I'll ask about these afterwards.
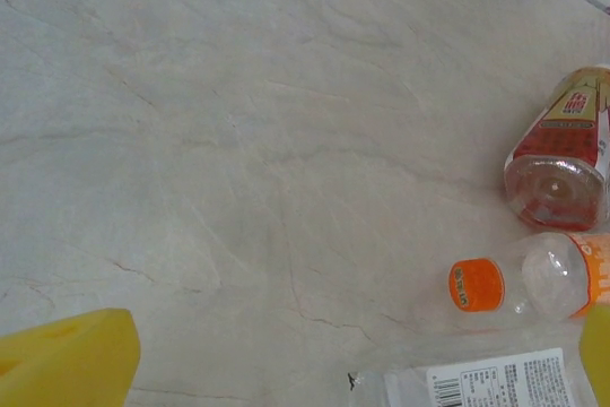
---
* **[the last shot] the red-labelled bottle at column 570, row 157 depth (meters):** 0.284
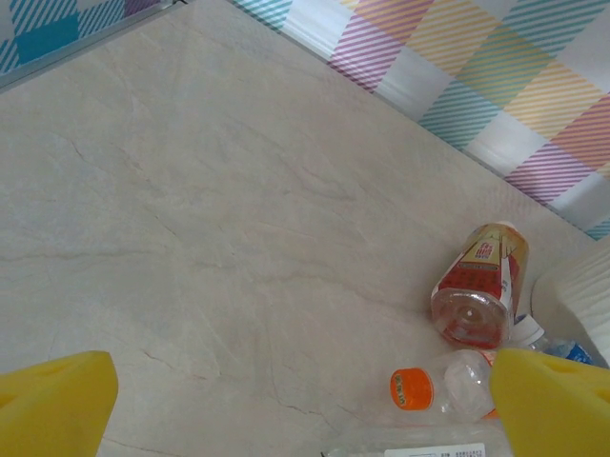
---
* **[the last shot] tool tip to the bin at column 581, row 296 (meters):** 0.421
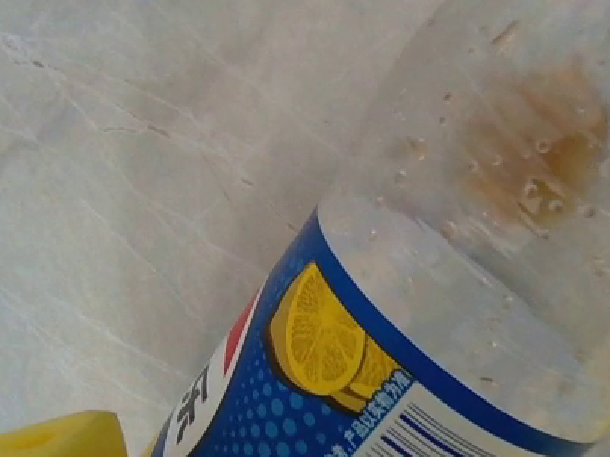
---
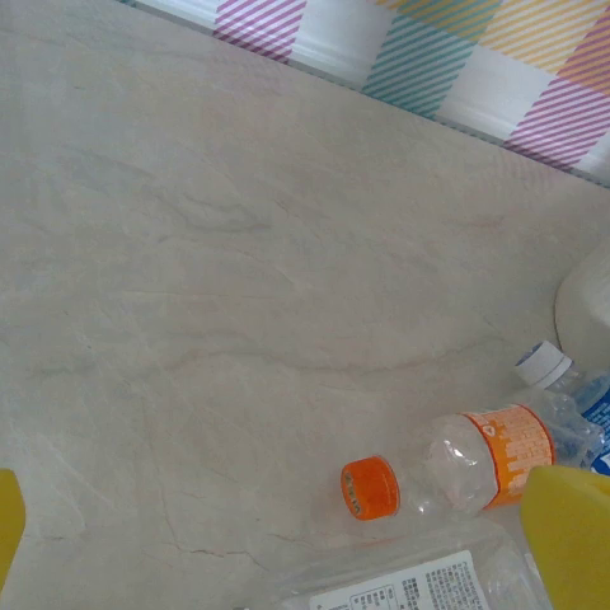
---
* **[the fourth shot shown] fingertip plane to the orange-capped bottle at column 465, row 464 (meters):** 0.128
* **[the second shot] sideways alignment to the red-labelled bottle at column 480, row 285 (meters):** right 0.159
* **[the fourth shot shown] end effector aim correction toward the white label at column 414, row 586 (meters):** right 0.065 / down 0.136
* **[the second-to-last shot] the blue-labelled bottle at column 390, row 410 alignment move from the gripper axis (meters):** right 0.002 / up 0.016
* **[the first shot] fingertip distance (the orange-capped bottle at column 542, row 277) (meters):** 0.202
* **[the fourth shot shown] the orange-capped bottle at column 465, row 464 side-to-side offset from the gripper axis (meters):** right 0.103
